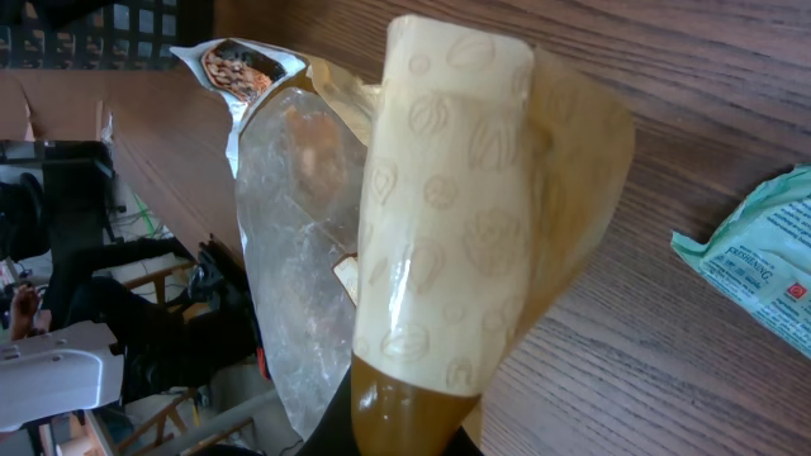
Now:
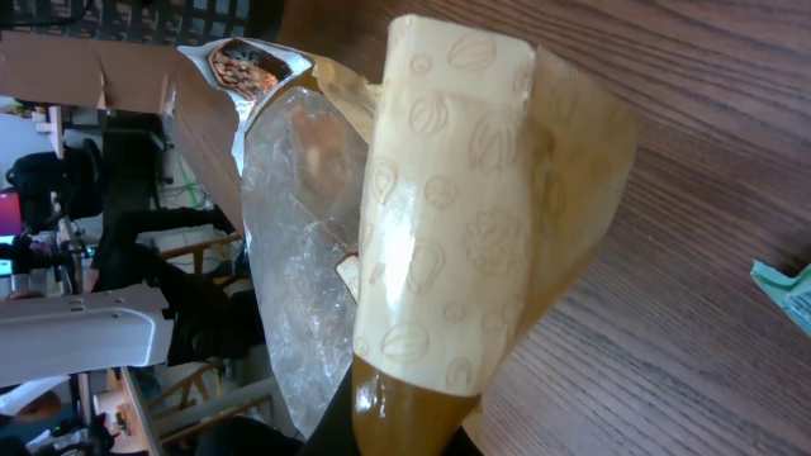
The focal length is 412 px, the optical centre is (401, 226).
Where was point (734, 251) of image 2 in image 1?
[656, 224]
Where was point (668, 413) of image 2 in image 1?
[617, 385]
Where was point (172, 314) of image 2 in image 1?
[122, 349]
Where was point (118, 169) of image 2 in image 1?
[63, 202]
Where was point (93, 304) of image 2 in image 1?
[29, 349]
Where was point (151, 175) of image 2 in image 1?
[101, 205]
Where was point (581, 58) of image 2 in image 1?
hidden
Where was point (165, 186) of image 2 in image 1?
[118, 215]
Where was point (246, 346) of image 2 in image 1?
[213, 370]
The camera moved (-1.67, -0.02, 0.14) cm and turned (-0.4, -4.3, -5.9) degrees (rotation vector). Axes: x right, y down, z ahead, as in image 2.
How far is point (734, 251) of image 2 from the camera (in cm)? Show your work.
Same point in image 1: (656, 224)
Lens distortion: small
With the camera's turn undone = (656, 224) rotated by (0.4, 4.3, 5.9) degrees = (700, 250)
Shift in x = 700 - 734 = -34 px
Pixels from centre = 700 - 401 = 299 px
Depth = (focal length * move right - pixels from centre * move ahead) / shift = (412 * (-1.67) - 299 * 0.14) / (-34) = (-688.04 - 41.86) / (-34) = -729.9 / (-34) = 21.5 cm
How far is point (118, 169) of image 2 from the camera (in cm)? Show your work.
Same point in image 1: (63, 202)
Lens distortion: small
With the camera's turn undone = (63, 202) rotated by (0.4, 4.3, 5.9) degrees = (116, 169)
Shift in x = 116 - 118 = -2 px, too small to triangulate
Depth by eye: about 278.8 cm
